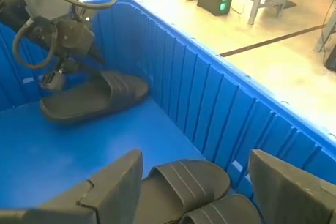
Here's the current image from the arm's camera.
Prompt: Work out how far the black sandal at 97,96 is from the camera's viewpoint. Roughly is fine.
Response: Estimated at 53 cm.

